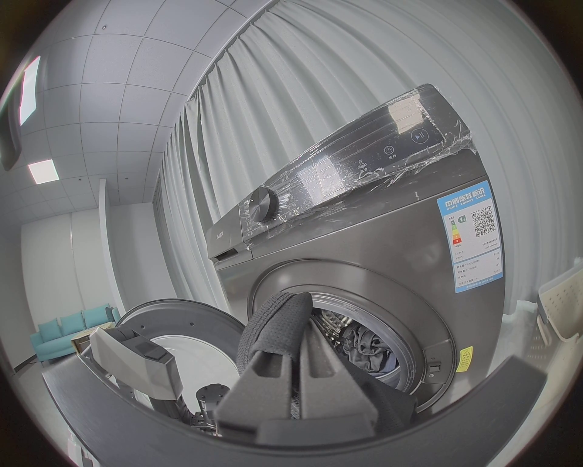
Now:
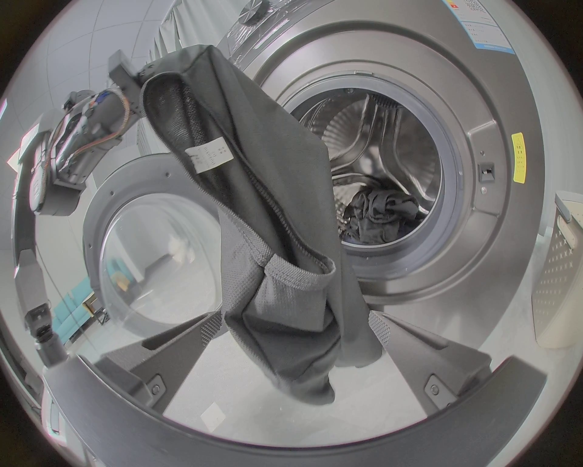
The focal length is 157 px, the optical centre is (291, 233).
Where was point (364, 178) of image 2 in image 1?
hidden
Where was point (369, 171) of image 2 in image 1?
hidden
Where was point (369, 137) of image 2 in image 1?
hidden
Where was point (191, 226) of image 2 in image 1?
[209, 360]
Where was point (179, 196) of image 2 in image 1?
[200, 338]
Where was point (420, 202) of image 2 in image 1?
hidden
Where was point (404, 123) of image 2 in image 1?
hidden
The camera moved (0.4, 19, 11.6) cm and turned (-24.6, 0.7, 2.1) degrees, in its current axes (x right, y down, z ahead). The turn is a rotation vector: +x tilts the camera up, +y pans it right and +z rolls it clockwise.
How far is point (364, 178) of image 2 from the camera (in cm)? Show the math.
Match in image 1: hidden, so can't triangulate
Depth ≈ 45.3 cm
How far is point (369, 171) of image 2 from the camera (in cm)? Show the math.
Match in image 1: hidden, so can't triangulate
Depth ≈ 43.1 cm
